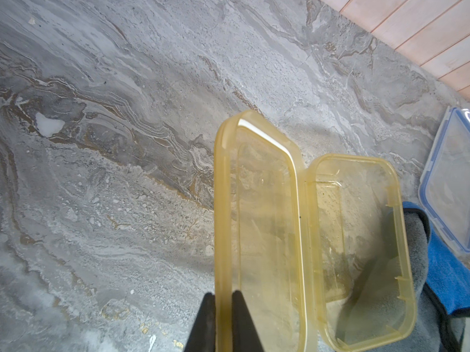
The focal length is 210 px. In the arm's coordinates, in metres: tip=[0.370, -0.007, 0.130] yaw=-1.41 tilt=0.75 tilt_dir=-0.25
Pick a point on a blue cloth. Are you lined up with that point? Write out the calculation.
Blue cloth: at (464, 295)
Spot straight below the gripper: (226, 301)
Offset right in the picture: about 0.373 m
Offset up in the picture: about -0.053 m, after correcting for the viewing angle (in raw pixels, the point is above the landing spot)
Picture right, in the arm's axes = (cos(yaw), sin(yaw)) = (cos(-1.41), sin(-1.41)) = (0.160, -0.987)
Picture up, in the arm's axes = (-sin(yaw), cos(yaw)) = (0.987, 0.160)
Move = offset right * picture right + offset up * picture up = 0.373 * (0.160, -0.987) + (-0.053) * (0.987, 0.160) = (0.007, -0.377) m
Goal = tip + move = (0.370, -0.007) + (0.007, -0.377) = (0.377, -0.384) m
Distance to move = sqrt(0.007^2 + (-0.377)^2) = 0.377 m
Lined up (within 0.02 m)? 0.377 >= 0.02, so no
